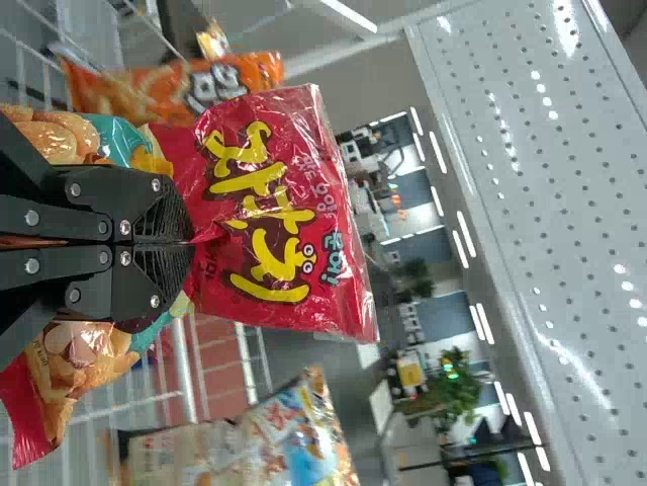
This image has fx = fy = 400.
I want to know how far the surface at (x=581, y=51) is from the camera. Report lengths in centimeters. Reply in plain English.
The distance from the camera to the surface at (x=581, y=51) is 37.7cm.
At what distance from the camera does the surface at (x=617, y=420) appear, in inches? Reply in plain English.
The estimated depth of the surface at (x=617, y=420) from the camera is 12.2in.
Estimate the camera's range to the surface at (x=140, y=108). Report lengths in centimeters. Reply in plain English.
The distance between the lens and the surface at (x=140, y=108) is 39.1cm.
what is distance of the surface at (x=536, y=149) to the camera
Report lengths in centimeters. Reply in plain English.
From the lens, the surface at (x=536, y=149) is about 37.0cm away.
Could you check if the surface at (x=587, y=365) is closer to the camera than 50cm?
Yes.
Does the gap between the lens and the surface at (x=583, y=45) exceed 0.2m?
Yes.
